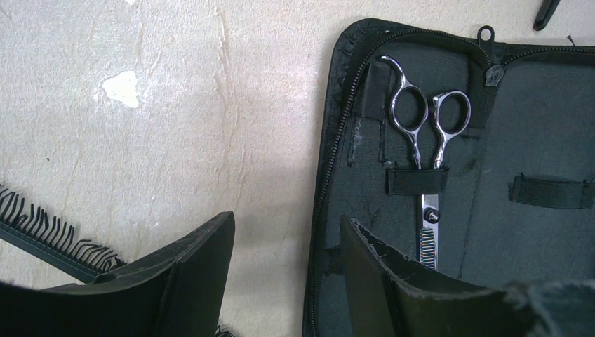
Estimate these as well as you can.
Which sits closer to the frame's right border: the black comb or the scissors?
the scissors
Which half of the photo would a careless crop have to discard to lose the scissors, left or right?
right
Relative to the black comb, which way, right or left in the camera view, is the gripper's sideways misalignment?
right
